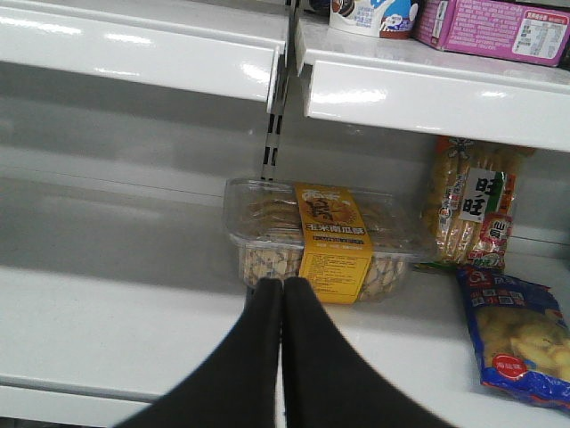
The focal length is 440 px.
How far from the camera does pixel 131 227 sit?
1.962 ft

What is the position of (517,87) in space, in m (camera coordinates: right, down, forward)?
(0.119, -0.057, 0.227)

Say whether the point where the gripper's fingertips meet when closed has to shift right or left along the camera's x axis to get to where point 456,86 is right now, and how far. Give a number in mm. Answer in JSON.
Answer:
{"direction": "right", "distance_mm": 87}

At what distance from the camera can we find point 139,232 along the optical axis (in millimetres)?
590

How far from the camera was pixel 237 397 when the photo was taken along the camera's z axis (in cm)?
6.5

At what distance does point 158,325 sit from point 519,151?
0.50 meters

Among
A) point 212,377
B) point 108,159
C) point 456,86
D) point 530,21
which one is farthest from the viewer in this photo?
point 108,159

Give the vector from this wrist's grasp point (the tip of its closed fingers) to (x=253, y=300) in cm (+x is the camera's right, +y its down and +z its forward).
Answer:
(-0.7, -0.7, -1.9)

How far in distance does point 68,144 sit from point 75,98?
0.07 m

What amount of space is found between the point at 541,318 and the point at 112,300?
1.521 ft

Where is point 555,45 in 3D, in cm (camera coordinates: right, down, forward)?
(18.5, -10.6, 30.3)

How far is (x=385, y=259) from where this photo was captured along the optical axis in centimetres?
46.9

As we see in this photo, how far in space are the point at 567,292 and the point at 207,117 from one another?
1.844 feet

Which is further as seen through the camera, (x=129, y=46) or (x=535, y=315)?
(x=535, y=315)

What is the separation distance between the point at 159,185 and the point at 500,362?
50.2 cm

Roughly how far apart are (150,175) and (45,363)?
33.1cm

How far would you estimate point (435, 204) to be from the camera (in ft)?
1.97

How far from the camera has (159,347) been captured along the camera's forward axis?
423 millimetres

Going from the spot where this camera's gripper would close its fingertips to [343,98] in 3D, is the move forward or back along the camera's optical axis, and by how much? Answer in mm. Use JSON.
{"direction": "forward", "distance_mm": 103}

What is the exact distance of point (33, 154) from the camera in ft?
2.15

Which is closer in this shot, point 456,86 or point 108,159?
point 456,86

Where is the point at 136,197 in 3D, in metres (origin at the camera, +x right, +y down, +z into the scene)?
(-0.226, -0.003, 0.672)

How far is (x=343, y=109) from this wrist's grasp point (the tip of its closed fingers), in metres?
0.13

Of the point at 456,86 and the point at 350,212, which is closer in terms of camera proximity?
the point at 456,86

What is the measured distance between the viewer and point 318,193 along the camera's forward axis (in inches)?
21.99

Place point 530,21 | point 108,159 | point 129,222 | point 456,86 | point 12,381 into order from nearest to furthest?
point 456,86
point 530,21
point 12,381
point 129,222
point 108,159

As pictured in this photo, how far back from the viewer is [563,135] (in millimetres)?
231
